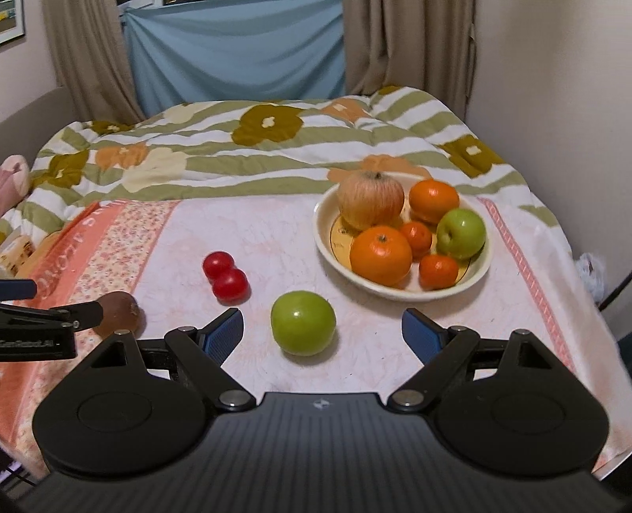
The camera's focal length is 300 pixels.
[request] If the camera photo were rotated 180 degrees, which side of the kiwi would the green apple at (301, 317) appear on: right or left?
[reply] left
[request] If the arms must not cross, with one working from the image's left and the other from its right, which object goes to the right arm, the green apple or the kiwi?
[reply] the green apple
